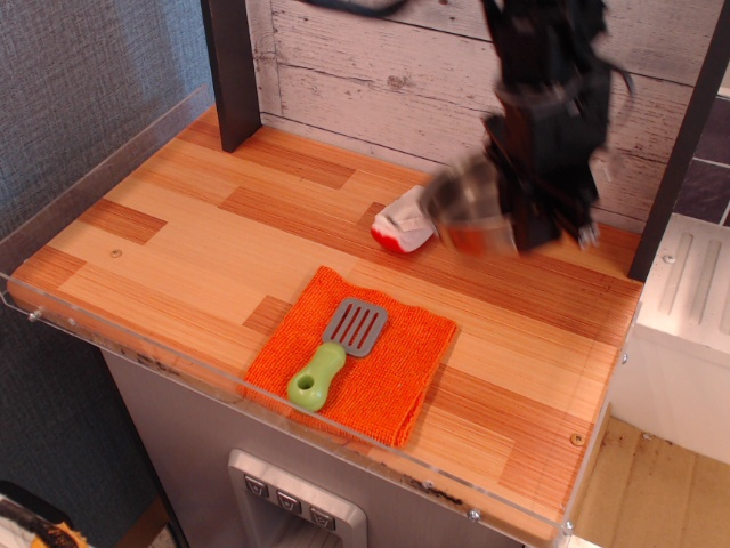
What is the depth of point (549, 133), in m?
0.35
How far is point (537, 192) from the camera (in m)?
0.37
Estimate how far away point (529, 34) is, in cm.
31.7
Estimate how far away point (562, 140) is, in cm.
35.6
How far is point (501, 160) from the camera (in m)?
0.41
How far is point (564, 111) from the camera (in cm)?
34.5
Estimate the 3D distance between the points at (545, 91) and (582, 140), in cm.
4.5
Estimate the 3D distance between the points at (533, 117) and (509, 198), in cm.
6.6
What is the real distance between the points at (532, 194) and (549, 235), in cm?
3.9
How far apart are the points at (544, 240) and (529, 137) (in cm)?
7.4
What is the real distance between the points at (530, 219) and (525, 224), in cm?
1.1
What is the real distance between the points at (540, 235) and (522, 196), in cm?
2.5
